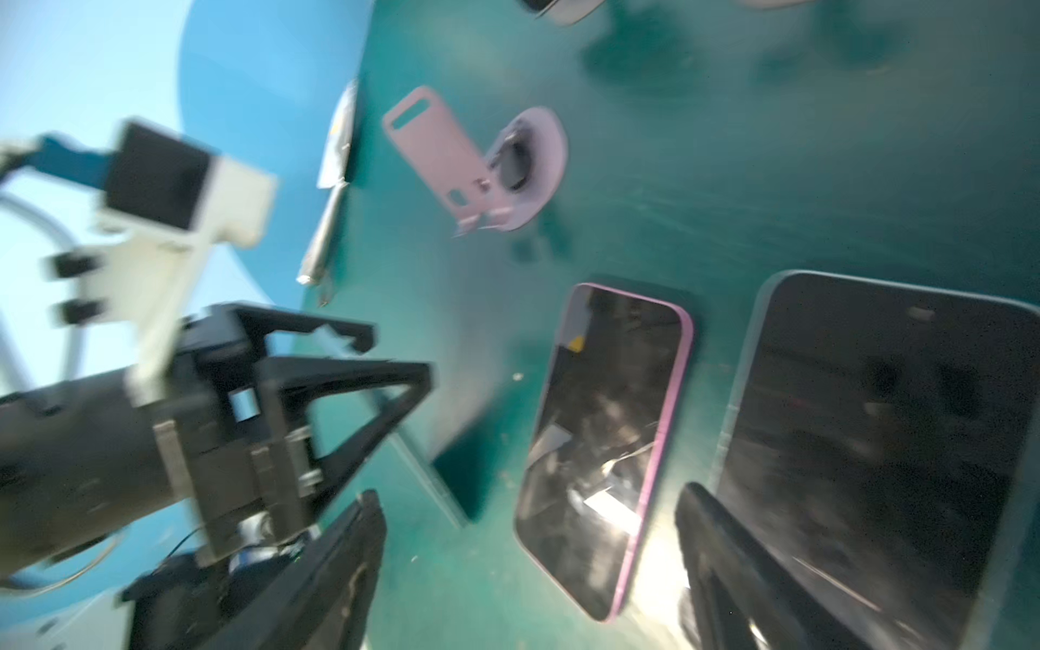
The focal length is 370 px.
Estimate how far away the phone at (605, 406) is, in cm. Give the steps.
Real size ≈ 15.0 cm
Edges: (558, 585), (636, 294)
Size in the image = √((636 - 558)² + (585 - 294)²) = 301 px
Depth = focal length × real size / size in the image = 370 × 15.0 / 301 = 18.4 cm
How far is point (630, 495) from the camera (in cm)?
17.4
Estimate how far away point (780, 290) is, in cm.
14.3
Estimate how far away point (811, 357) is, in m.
0.134
